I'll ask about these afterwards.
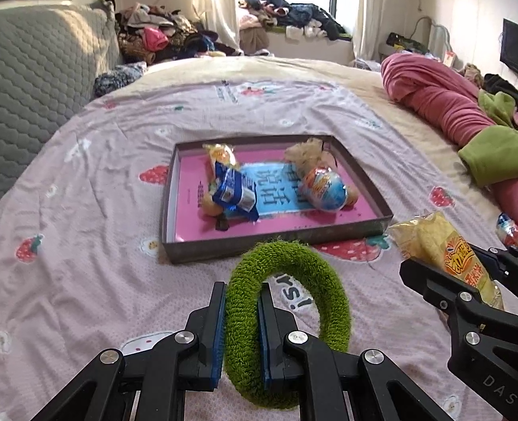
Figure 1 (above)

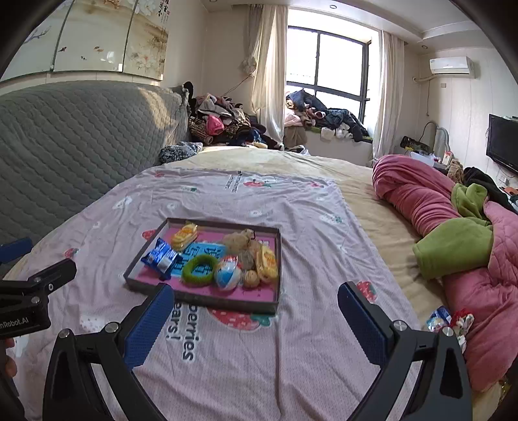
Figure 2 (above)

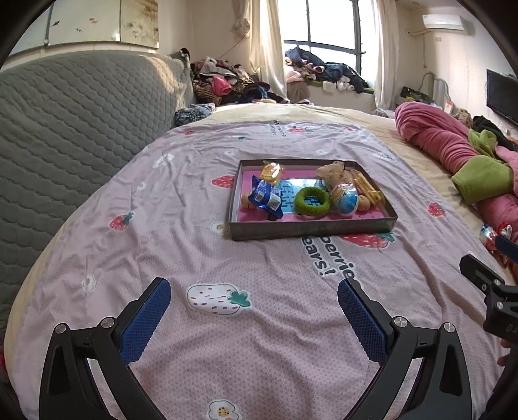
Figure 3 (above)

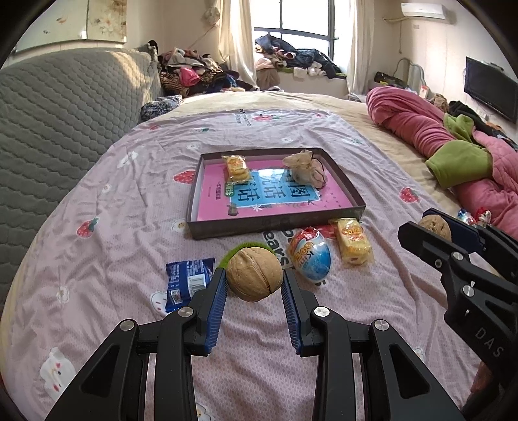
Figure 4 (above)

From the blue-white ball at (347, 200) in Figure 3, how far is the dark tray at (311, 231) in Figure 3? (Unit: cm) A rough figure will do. 8 cm
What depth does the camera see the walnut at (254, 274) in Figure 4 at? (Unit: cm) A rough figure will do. 10 cm
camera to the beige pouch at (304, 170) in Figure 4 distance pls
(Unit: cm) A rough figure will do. 38 cm
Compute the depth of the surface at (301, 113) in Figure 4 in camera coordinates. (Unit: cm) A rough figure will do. 80 cm
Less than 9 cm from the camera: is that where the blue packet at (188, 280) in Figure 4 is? no
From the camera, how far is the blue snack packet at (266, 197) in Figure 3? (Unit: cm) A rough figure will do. 34 cm
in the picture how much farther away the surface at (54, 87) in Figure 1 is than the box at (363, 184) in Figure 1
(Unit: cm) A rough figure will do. 21 cm
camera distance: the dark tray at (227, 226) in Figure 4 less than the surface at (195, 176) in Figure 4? yes
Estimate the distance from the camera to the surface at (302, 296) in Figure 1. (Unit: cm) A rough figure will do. 25 cm
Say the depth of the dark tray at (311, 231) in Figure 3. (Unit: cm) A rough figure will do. 31 cm
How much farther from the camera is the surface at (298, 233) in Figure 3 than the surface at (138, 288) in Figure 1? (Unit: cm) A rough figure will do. 8 cm
